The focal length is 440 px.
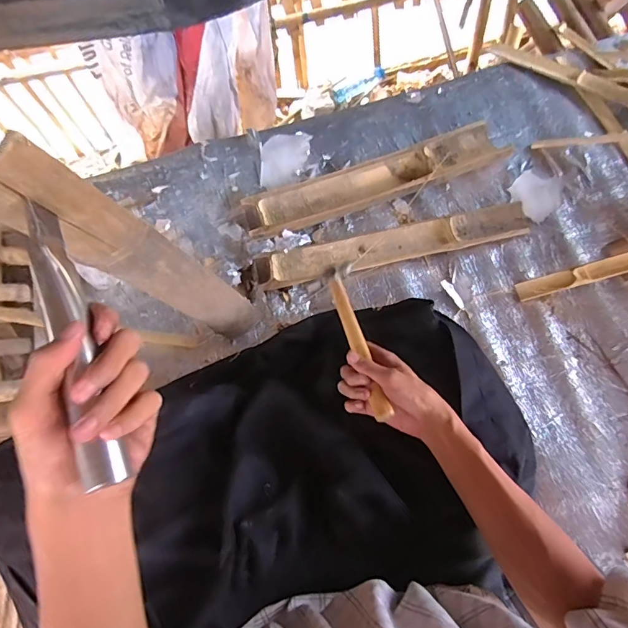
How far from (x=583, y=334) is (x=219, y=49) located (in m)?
1.166

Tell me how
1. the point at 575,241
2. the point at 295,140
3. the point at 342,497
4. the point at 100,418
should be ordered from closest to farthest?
the point at 100,418
the point at 342,497
the point at 575,241
the point at 295,140

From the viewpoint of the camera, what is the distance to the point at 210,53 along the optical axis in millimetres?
1250

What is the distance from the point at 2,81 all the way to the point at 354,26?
110.6cm

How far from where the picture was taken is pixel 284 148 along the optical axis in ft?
3.136

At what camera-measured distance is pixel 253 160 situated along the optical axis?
957 mm

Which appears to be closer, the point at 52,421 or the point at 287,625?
the point at 52,421

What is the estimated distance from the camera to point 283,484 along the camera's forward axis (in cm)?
58.8

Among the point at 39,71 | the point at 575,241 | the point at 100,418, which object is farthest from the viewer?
the point at 39,71

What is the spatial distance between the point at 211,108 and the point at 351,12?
53.6cm

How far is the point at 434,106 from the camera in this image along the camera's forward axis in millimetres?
956

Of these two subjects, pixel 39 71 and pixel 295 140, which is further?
pixel 39 71

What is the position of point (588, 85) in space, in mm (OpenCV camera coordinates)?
(565, -469, 896)

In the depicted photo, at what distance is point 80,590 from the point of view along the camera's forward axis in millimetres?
319

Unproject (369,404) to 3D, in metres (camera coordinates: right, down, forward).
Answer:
(0.072, 0.116, 0.563)

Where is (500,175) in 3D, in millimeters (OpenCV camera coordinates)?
(369, -273, 865)

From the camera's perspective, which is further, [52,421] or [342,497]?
[342,497]

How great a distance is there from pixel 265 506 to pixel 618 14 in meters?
1.304

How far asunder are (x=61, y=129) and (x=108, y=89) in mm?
420

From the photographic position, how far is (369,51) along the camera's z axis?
1549 mm

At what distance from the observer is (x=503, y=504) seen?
47.8cm

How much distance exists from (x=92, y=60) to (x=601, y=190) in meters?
1.315

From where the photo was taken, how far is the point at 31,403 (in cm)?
29.3
